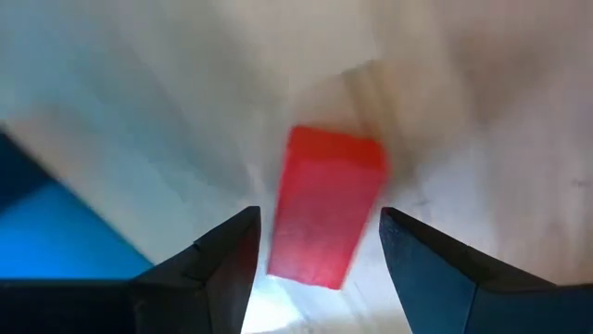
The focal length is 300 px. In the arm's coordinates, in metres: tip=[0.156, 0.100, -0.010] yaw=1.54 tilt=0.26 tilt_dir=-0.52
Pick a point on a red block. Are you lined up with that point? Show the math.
Red block: pixel (323, 206)
Where the gripper would land: (326, 222)
Gap right in the picture ~ 0.000 m
Gap up in the picture ~ 0.016 m
Picture right, in the arm's axes = (cos(yaw), sin(yaw)) = (cos(1.54), sin(1.54)) = (0.031, 1.000)
Picture up, in the arm's axes = (-sin(yaw), cos(yaw)) = (-1.000, 0.031)
Move = gap right * picture right + gap up * picture up = 0.000 * (0.031, 1.000) + 0.016 * (-1.000, 0.031) = (-0.016, 0.000) m
Target = tip + move = (0.156, 0.100) + (-0.016, 0.000) = (0.140, 0.100) m
Distance to move = sqrt((-0.016)**2 + 0.000**2) = 0.016 m
Lined up (within 0.02 m)? 0.016 < 0.02, so yes
